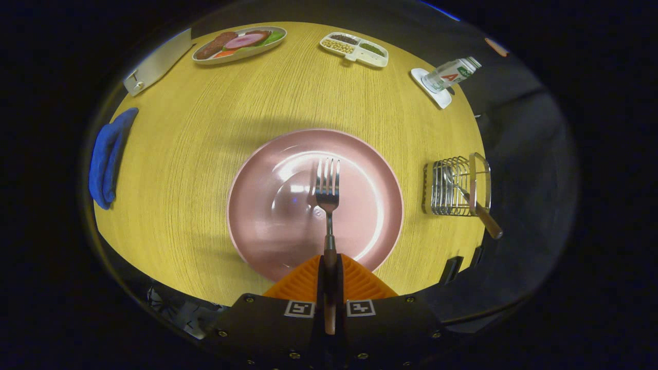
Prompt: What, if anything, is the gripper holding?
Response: A fork

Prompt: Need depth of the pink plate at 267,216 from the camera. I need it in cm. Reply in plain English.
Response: The photo places the pink plate at 267,216 at a depth of 17 centimetres.

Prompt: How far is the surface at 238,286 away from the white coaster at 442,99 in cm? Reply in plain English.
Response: From the surface at 238,286 to the white coaster at 442,99 it is 63 centimetres.

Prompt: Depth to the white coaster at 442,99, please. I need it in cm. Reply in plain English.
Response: The depth at the white coaster at 442,99 is 32 centimetres.

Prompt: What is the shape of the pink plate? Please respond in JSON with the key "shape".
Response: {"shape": "round"}

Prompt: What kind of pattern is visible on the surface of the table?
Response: Fine wood grain

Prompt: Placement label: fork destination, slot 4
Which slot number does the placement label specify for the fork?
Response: The label specifies slot 4 for the fork.

